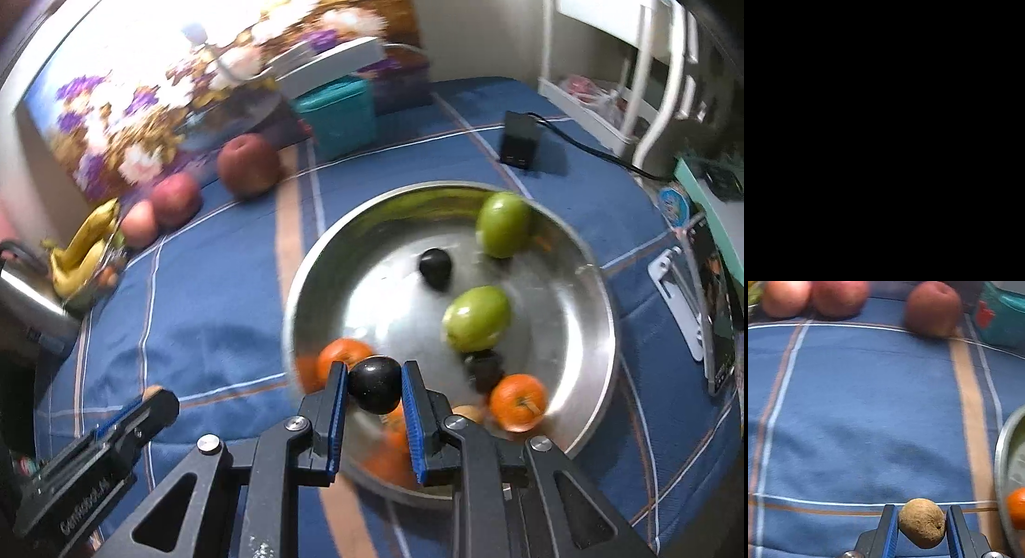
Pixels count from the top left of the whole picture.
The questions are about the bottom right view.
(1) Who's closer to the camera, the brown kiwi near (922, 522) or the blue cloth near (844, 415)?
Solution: brown kiwi
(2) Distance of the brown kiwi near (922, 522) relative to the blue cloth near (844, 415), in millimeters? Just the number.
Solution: 146
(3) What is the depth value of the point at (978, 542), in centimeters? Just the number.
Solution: 8.3
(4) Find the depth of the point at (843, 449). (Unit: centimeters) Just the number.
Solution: 21.4
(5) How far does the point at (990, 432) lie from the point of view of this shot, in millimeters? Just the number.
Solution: 241
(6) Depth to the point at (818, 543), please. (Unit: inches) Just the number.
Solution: 6.7
